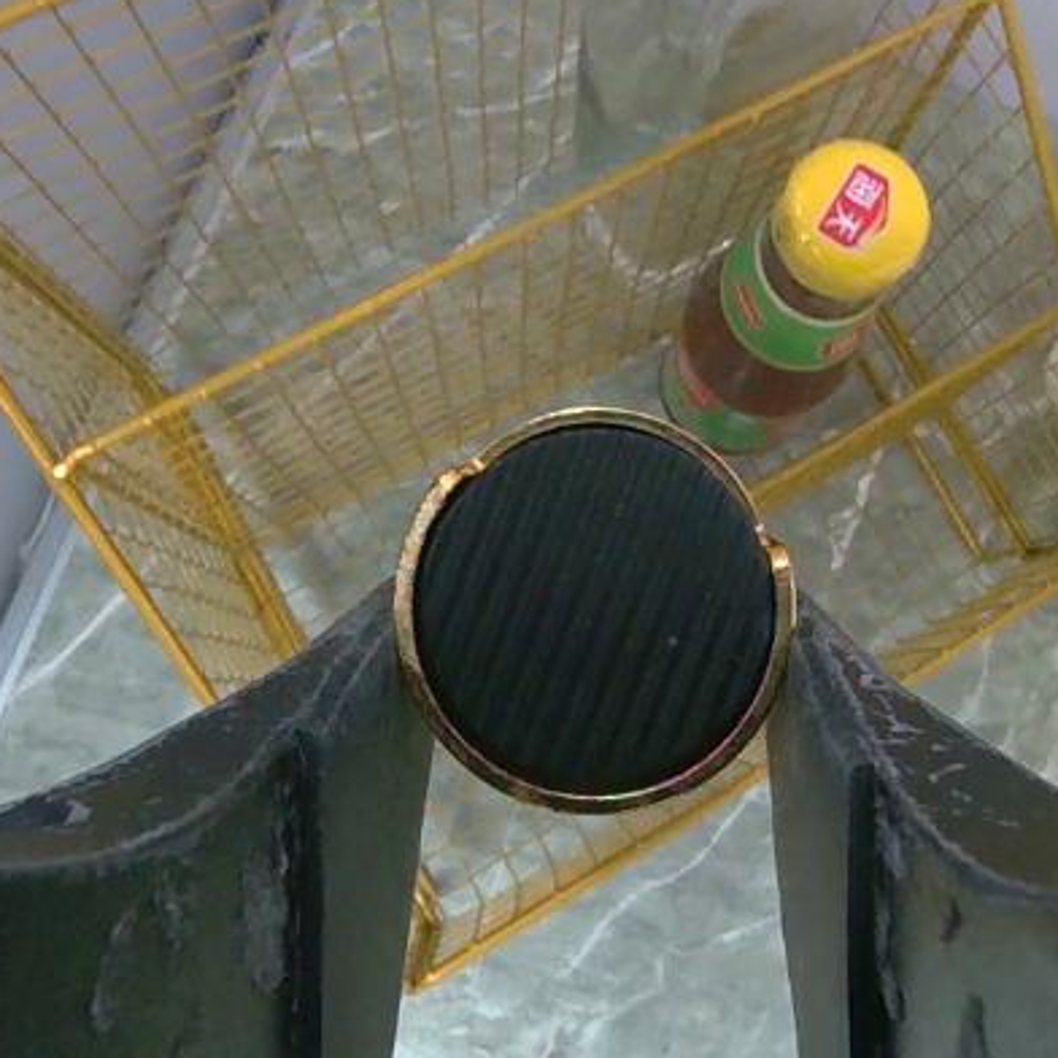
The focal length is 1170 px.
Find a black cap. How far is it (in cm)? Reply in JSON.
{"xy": [589, 578], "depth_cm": 12.5}
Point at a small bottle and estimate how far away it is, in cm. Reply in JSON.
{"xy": [789, 290], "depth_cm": 27.0}
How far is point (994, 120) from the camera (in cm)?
51.2
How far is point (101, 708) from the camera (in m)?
0.425
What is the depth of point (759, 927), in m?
0.440
